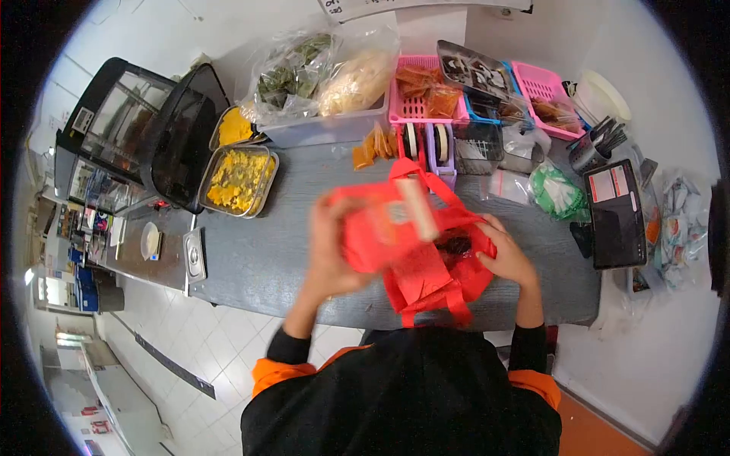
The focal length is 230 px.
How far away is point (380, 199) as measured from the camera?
0.245m

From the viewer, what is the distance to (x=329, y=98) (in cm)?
44.4

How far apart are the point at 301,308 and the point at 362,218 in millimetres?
140

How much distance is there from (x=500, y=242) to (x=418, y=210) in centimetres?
15.8

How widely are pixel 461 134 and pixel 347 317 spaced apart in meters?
0.538

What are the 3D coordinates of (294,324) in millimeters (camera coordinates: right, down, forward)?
(-101, 117, 287)

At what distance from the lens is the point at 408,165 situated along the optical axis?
45.0cm

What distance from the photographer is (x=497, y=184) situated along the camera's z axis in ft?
1.599

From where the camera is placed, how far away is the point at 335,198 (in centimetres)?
23.5

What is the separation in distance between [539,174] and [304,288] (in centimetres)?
58.9

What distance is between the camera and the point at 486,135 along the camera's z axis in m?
0.521

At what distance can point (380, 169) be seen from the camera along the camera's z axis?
0.562 metres

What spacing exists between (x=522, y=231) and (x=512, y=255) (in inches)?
7.97

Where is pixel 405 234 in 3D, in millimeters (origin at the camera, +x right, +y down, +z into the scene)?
(38, -3, 250)

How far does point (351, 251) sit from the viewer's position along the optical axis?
9.26 inches

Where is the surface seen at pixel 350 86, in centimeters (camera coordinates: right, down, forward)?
(-4.0, -31.4, 41.3)

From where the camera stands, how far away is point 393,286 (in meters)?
0.412
